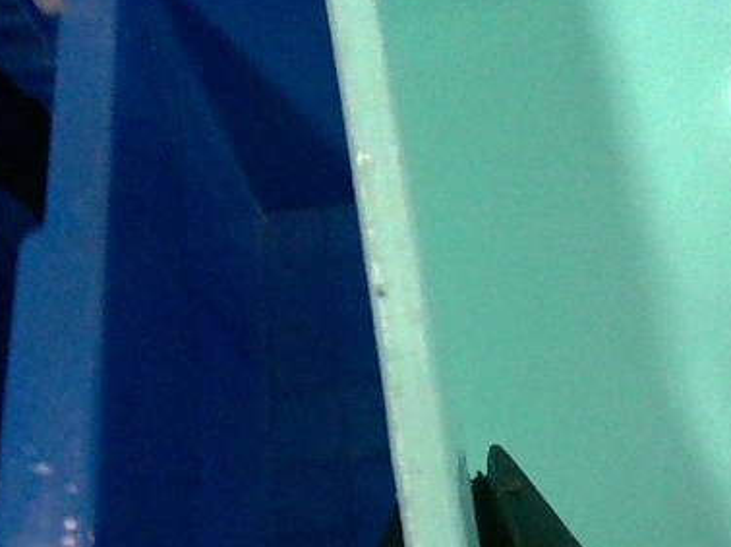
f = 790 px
At what distance from the camera does pixel (x=227, y=130) appear, in centimeters? roughly 27.8 centimetres
Distance of pixel (x=538, y=285) from the lens, in centimeters? roughly 15.7 centimetres
How much distance separates the camera from pixel (x=517, y=16), in centimeters? roughly 16.8 centimetres
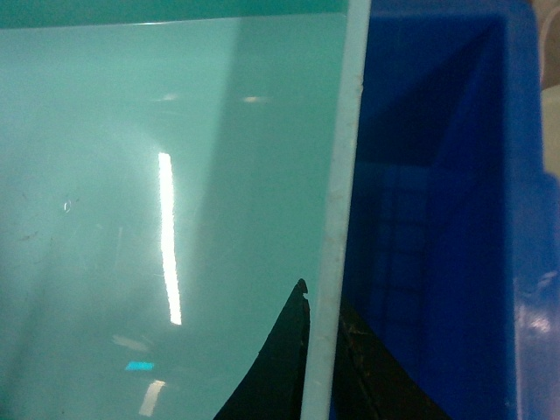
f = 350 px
At what distance from the camera does pixel (x=276, y=38) appear, in centimeters? roughly 17.1 centimetres
Distance of pixel (x=270, y=185) from the lens, in centimeters? roughly 16.4 centimetres
How much distance separates the camera from pixel (x=108, y=48), in centimeters? roughly 19.4 centimetres
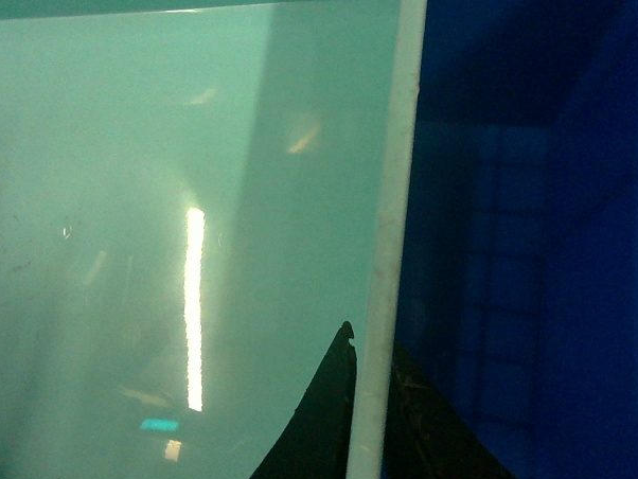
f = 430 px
At what distance from the camera does pixel (x=253, y=252) appear, in centimeters? roughly 16.4 centimetres
Distance of pixel (x=262, y=301) from the lens, in centimeters? roughly 15.9 centimetres
How much distance separates the camera from pixel (x=5, y=237), in centimeters? roughly 18.9 centimetres
